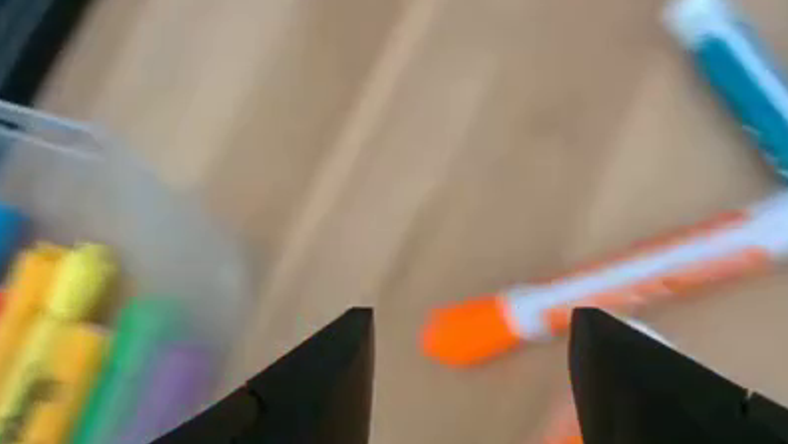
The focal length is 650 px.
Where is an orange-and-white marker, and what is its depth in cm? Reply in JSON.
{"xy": [725, 249], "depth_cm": 18.6}
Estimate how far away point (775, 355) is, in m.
0.188
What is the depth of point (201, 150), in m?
0.259
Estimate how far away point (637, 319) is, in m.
0.199
